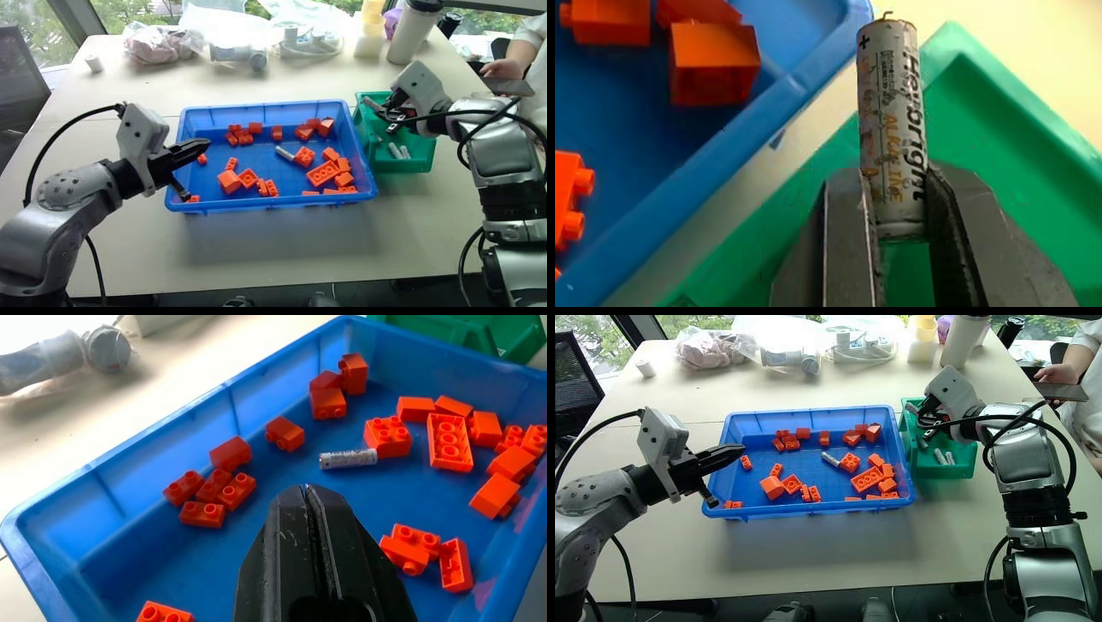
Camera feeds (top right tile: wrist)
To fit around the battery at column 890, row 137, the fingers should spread 1.4 cm.
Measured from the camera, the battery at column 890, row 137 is 9.5 cm away.
